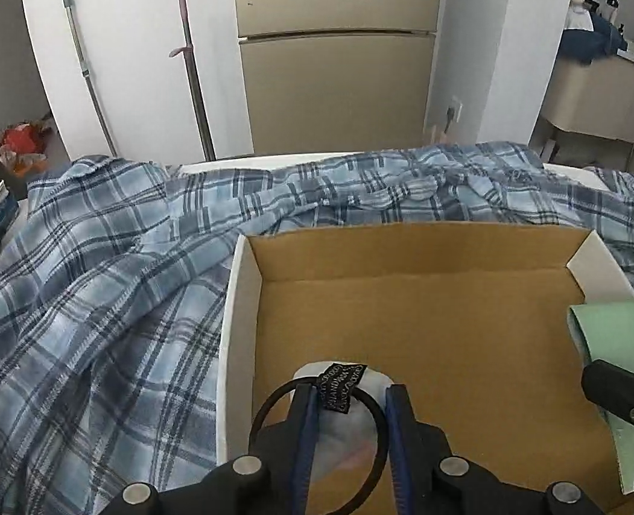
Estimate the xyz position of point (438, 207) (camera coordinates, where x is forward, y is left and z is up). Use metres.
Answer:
(0.279, -0.095, 0.041)

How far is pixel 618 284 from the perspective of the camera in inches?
7.20

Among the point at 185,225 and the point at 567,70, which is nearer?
the point at 185,225

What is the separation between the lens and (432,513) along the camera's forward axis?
2.26 inches

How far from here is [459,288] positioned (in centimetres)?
22.4

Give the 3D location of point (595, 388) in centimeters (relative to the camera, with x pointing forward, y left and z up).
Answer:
(11.3, -11.4, -5.1)

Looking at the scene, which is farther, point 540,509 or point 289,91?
point 289,91

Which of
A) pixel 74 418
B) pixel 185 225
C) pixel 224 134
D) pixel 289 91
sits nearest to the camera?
pixel 74 418

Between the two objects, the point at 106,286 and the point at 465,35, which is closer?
the point at 106,286

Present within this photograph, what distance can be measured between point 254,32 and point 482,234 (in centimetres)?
86.2

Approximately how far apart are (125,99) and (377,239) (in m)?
1.53

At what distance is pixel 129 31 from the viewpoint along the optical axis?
43.25 inches

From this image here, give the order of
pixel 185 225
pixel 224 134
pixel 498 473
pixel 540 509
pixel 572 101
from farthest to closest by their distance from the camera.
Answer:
pixel 224 134, pixel 572 101, pixel 185 225, pixel 498 473, pixel 540 509

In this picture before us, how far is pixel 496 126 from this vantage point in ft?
3.81

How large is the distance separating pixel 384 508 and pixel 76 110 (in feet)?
5.70

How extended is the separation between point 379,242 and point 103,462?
0.19 metres

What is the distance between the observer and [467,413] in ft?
0.55

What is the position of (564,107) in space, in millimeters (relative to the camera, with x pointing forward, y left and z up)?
(1092, -907, 606)

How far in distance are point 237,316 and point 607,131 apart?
1678mm

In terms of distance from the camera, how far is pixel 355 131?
41.62 inches

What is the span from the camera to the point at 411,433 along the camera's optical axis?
0.08 metres

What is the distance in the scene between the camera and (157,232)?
0.27m

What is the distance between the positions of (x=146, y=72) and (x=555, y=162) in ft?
6.76
